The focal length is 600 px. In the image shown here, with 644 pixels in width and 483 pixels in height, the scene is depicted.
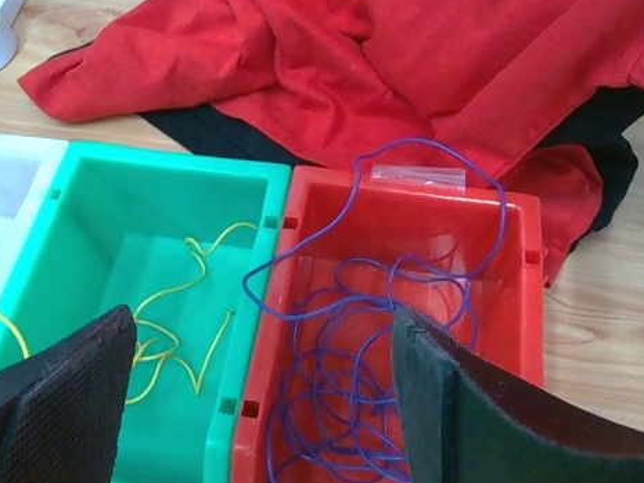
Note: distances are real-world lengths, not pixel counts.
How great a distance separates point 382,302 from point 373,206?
0.064 metres

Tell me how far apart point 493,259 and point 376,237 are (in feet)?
0.203

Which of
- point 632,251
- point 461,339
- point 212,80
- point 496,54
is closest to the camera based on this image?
point 496,54

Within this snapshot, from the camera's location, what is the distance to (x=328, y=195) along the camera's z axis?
0.970ft

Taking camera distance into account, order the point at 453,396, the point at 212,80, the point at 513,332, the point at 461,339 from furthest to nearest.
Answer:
1. the point at 212,80
2. the point at 461,339
3. the point at 513,332
4. the point at 453,396

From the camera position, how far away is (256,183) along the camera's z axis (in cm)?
29.8

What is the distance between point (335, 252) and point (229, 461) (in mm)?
146

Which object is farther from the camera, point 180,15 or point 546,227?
point 180,15

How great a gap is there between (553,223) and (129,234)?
9.90 inches

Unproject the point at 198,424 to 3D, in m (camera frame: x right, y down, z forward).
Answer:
(-0.065, 0.096, 0.309)

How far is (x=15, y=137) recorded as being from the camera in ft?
1.021

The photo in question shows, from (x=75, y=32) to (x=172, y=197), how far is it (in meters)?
0.234

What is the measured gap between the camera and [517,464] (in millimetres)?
70

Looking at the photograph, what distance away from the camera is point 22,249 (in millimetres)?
277

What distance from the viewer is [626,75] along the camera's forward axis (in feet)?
0.776

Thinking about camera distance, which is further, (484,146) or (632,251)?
(632,251)

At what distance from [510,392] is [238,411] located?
0.164 m

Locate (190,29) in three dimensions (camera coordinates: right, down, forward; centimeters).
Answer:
(-9.1, -14.5, 40.4)

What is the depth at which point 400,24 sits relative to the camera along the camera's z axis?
0.344m

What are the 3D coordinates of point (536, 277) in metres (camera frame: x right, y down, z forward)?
(0.094, 0.016, 0.268)

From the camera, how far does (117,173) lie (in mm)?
310

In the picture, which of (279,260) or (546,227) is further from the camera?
(546,227)

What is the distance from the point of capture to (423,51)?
0.336 m
